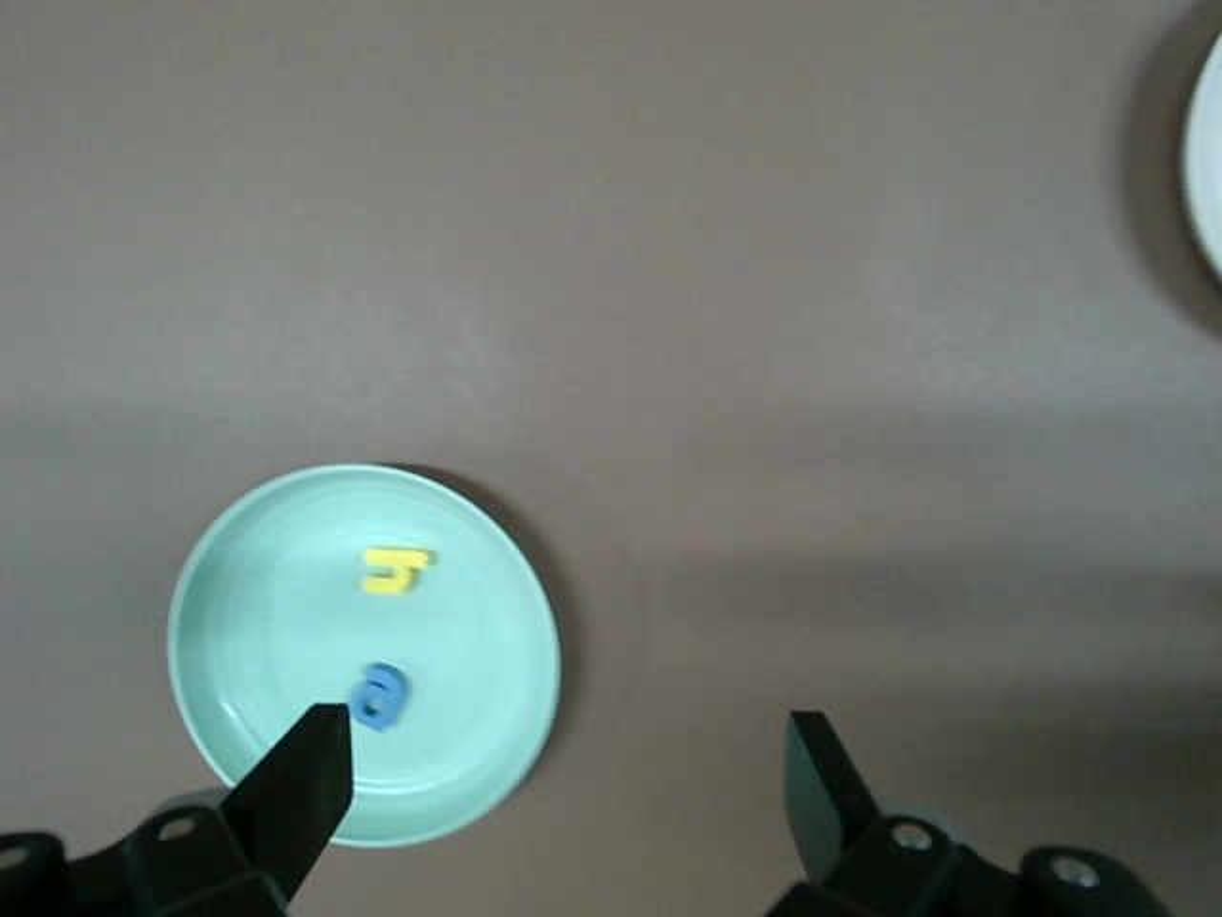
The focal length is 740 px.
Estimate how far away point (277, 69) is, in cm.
37.1
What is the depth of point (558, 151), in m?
0.37
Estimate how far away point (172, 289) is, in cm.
38.3
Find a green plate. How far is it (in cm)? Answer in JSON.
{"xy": [287, 610], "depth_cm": 39.3}
